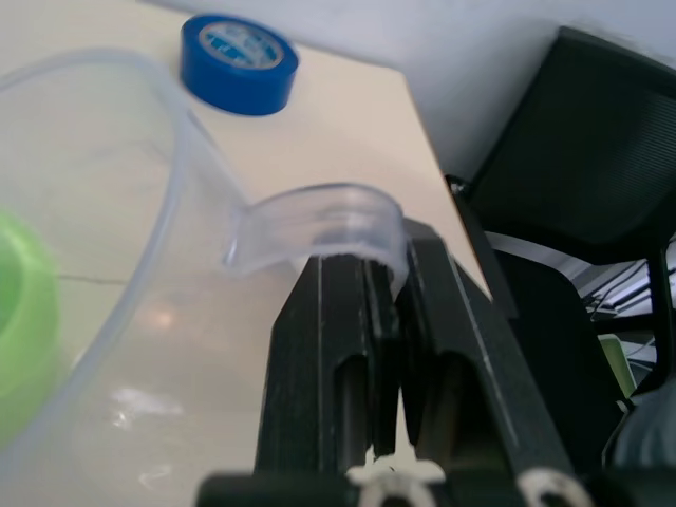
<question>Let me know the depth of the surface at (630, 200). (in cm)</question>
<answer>Approximately 79.5 cm.</answer>
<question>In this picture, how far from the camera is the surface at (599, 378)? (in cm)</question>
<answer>Its depth is about 80.1 cm.</answer>
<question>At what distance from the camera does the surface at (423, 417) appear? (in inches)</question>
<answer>About 2.7 in.</answer>
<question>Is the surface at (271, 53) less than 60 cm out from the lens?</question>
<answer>yes</answer>
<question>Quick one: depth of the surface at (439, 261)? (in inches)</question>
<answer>Its depth is about 2.7 in.</answer>
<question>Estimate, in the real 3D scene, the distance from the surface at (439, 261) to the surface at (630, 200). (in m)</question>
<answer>Best guess: 0.917 m.</answer>
